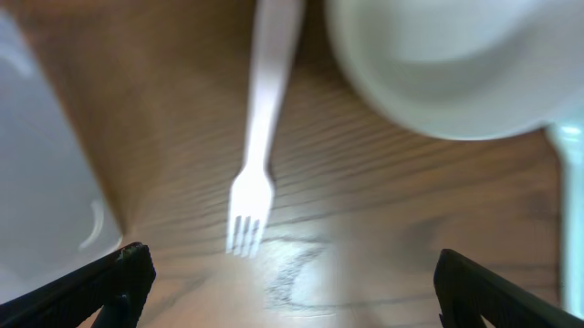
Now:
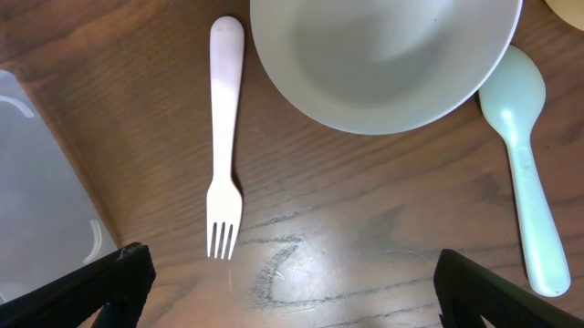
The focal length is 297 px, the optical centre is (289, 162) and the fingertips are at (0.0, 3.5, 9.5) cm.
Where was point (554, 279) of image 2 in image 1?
out of view
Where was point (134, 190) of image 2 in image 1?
[148, 171]
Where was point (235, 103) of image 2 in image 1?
[281, 85]
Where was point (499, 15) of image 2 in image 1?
out of view
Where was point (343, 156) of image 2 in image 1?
[389, 156]
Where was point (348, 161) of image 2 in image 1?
[393, 163]
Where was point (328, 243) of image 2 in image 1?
[358, 248]
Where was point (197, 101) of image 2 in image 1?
[230, 79]
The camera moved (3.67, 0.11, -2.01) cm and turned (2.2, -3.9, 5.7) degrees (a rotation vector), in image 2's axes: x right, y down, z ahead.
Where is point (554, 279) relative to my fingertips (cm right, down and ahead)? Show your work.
Match in image 1: out of view, so can't triangulate
Depth ≈ 18.0 cm
Right of the camera ≈ 16.2 cm
Down from the camera ≈ 7.2 cm
From the fingertips = (right, down, depth) − fingertips = (16.2, 7.2, 18.0) − (0.0, 3.5, 9.5) = (16.2, 3.7, 8.5) cm
Would closing now pinch that exact spot? no
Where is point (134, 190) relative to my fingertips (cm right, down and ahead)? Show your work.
Match in image 1: (148, 171)
Lens distortion: small
Without the rotation = (148, 171) rotated by (-2.2, 3.9, -5.7) degrees = (174, 195)
Parallax in x = 174 − 134 = 40 px
Pixels from centre = 174 − 289 = -115 px
Depth = (focal length × move right − pixels from centre × move ahead) ÷ parallax = (297 × 3.67 − (-115) × (-2.01)) ÷ 40 = (1089.99 − 231.15) ÷ 40 = 858.84 ÷ 40 = 21.5 cm
Right of the camera = (x − centre x) × depth ÷ focal length = (134 − 289) × 21.5 ÷ 297 = -11.2 cm
Down from the camera = (y − centre y) × depth ÷ focal length = (190 − 162) × 21.5 ÷ 297 = 2.0 cm
From the fingertips = (right, down, depth) − fingertips = (-11.2, 2.0, 21.5) − (0.0, 3.5, 9.5) = (-11.2, -1.5, 12.0) cm
Would closing now pinch that exact spot? no
